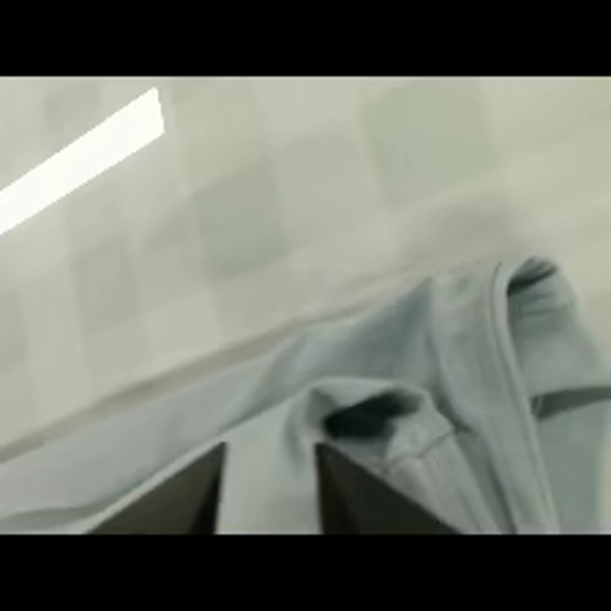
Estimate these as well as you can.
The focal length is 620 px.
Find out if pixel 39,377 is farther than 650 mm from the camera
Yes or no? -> no
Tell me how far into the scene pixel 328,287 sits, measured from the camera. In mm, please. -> 230 mm
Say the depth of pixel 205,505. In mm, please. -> 157 mm
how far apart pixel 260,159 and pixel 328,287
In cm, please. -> 5.8 cm
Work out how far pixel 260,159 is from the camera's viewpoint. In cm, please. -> 24.2 cm
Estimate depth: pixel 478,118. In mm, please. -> 205 mm
